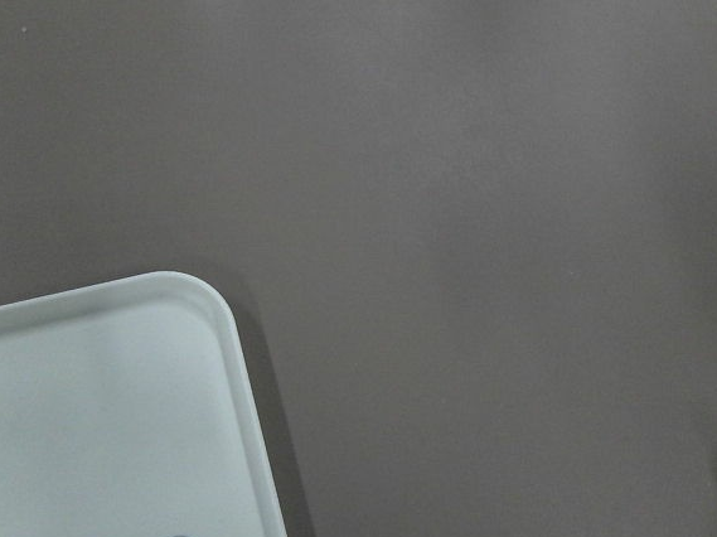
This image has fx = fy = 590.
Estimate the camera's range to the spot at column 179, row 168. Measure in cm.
Along the camera's viewing axis, the spot at column 179, row 168 is 31 cm out.
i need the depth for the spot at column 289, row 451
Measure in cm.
The spot at column 289, row 451 lies at roughly 28 cm from the camera.
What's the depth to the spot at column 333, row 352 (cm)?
The distance between the lens and the spot at column 333, row 352 is 30 cm.
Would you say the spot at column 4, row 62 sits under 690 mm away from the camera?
Yes.
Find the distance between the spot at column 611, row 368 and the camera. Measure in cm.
The distance between the lens and the spot at column 611, row 368 is 32 cm.
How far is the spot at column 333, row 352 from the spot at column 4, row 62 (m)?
The estimated distance from the spot at column 4, row 62 to the spot at column 333, row 352 is 0.24 m.
